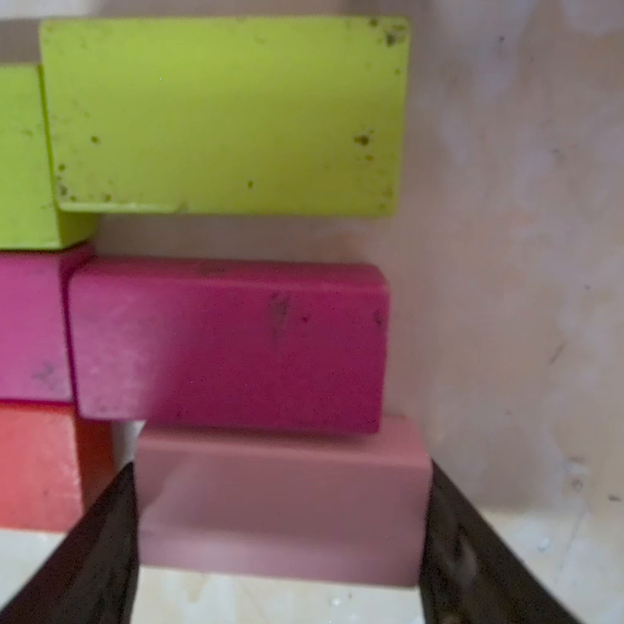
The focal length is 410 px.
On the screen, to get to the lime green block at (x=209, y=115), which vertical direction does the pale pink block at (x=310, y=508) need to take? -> up
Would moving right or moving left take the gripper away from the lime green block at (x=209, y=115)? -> right
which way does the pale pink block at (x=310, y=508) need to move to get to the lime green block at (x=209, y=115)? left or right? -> left
